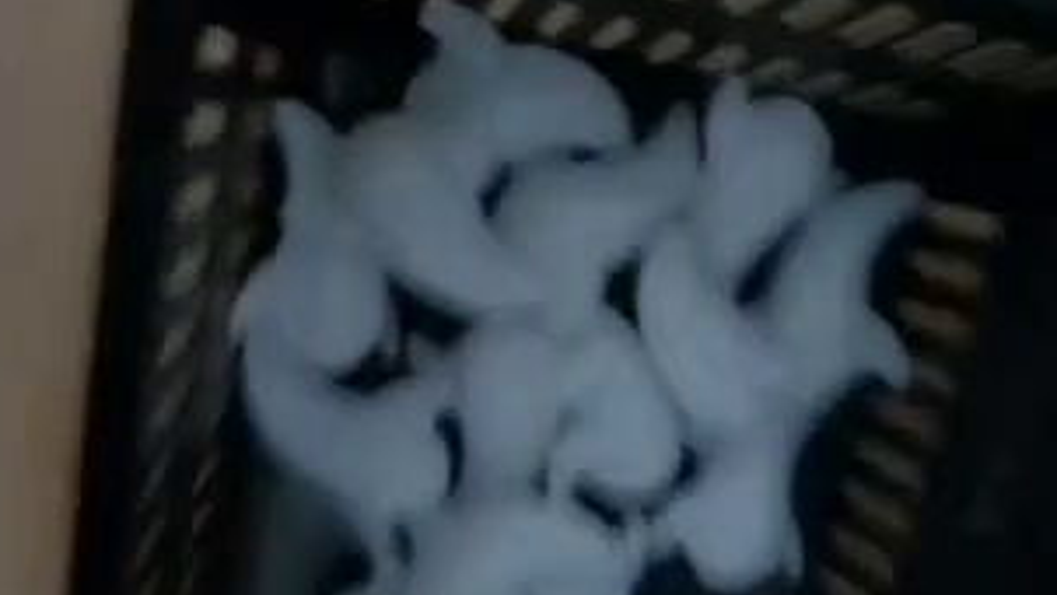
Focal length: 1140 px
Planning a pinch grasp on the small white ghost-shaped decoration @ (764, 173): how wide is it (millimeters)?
roughly 16 millimeters

